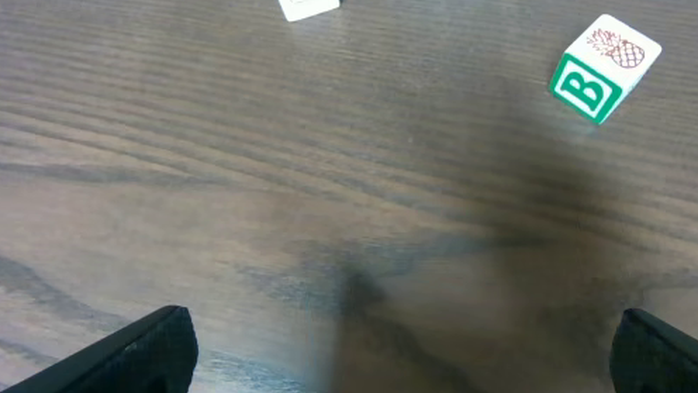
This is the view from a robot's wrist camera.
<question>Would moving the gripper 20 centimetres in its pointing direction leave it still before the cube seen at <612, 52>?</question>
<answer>No.</answer>
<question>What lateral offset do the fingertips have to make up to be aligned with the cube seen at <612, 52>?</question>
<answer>91 millimetres right or so.</answer>
